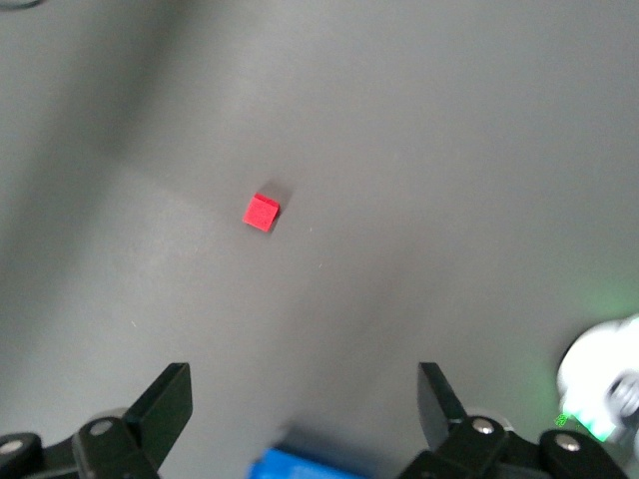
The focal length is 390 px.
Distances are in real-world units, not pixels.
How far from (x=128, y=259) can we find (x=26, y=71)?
261 millimetres

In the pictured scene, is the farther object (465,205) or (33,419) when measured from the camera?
(33,419)

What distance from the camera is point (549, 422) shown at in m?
0.666

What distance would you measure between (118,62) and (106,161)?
12.4cm

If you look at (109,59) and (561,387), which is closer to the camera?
(109,59)

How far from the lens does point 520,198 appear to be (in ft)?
1.812

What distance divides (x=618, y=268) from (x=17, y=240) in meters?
0.880

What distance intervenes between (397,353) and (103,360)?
455 millimetres

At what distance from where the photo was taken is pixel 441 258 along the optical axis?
22.53 inches

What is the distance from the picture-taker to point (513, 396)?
648 millimetres

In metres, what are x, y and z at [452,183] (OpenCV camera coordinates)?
(0.183, -0.081, 0.541)

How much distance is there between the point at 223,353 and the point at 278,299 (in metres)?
0.124

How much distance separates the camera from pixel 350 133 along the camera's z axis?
514mm

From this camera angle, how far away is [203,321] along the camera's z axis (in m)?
0.577

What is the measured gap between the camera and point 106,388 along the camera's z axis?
1.966 ft

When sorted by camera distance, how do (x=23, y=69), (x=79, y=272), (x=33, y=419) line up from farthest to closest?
(x=33, y=419), (x=79, y=272), (x=23, y=69)

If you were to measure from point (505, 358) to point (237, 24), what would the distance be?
631 millimetres

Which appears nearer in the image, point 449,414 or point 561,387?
point 449,414

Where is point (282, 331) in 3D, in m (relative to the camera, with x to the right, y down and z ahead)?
(-0.061, 0.139, 0.590)

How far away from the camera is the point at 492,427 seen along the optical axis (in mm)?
102

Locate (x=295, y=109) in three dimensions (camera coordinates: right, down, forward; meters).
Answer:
(-0.035, -0.172, 0.502)

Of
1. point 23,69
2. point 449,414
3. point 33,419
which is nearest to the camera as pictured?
point 449,414

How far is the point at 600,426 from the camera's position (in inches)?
22.57
